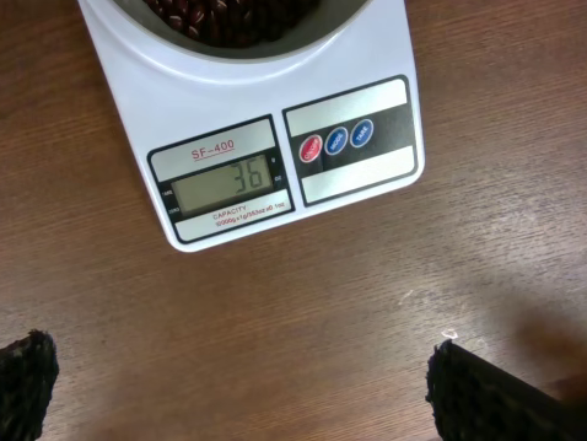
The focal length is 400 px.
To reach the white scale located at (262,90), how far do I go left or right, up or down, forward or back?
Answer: Right: 6 millimetres, up: 43 millimetres, forward: 140 millimetres.
